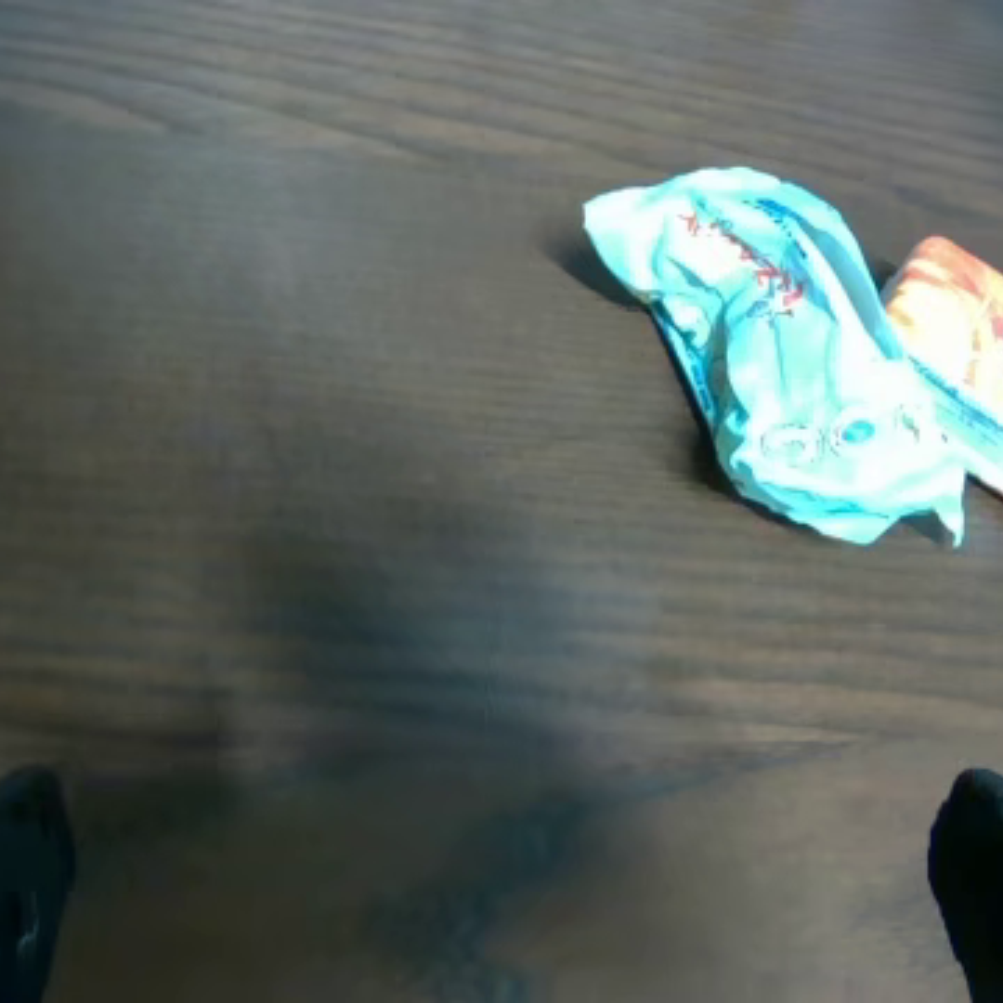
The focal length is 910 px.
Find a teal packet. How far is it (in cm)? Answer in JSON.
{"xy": [728, 249], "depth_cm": 22.5}
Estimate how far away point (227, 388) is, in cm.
21.8
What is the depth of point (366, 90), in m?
0.283
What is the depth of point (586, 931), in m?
0.174
